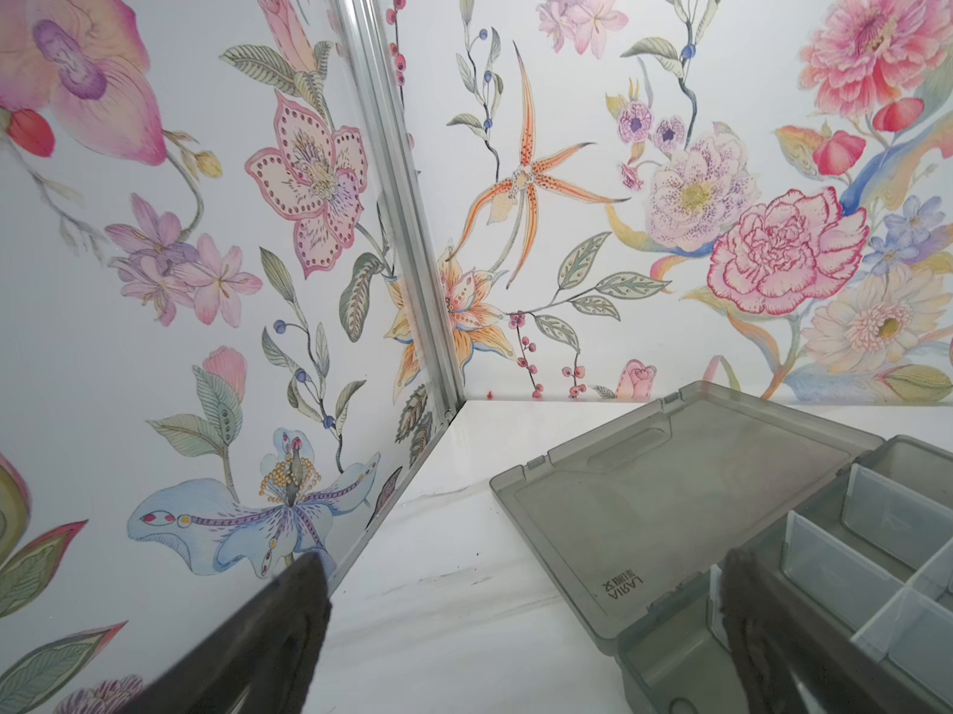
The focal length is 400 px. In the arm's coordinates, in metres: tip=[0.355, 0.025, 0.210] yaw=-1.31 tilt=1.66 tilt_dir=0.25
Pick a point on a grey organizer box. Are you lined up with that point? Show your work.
Grey organizer box: at (949, 563)
Going straight down, the gripper lands: below the image
Error right in the image ≈ 0.247 m
Error up in the image ≈ 0.111 m
Image right, in the arm's axes = (cos(yaw), sin(yaw)) = (cos(-1.31), sin(-1.31)) = (0.258, -0.966)
Image up, in the arm's axes = (-sin(yaw), cos(yaw)) = (0.966, 0.258)
Move = error right × image right + error up × image up = 0.247 × (0.258, -0.966) + 0.111 × (0.966, 0.258) = (0.171, -0.210) m
Goal = tip + move = (0.355, 0.025) + (0.171, -0.210) = (0.526, -0.185) m
Distance to move = √(0.171² + (-0.210)²) = 0.271 m
Lined up (within 0.02 m)? 0.271 ≥ 0.02, so no
